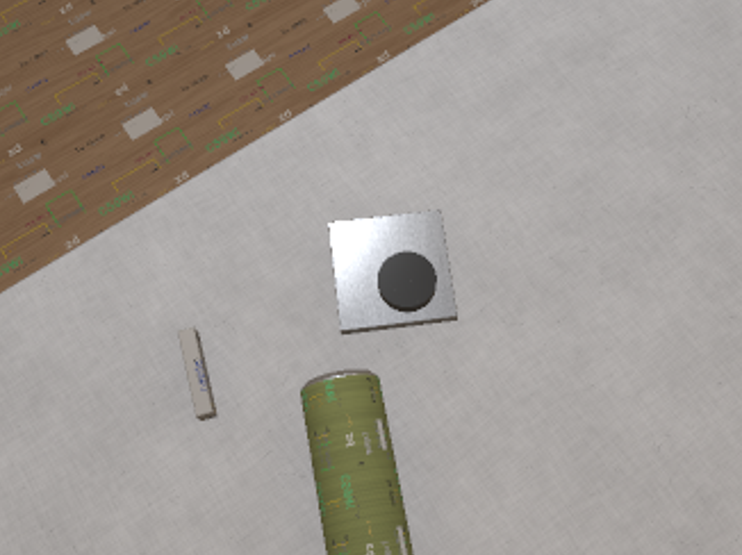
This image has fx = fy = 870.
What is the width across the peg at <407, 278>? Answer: about 1.6 inches
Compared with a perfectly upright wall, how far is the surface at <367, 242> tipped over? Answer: about 90 degrees
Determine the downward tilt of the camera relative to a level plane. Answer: about 70 degrees
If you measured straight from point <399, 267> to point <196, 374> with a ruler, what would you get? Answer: about 6.2 inches
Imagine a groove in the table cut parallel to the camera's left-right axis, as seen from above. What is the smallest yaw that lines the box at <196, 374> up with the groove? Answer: about 75 degrees
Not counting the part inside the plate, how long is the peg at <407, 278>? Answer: about 0.5 inches
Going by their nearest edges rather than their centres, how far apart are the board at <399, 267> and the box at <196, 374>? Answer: about 3.8 inches
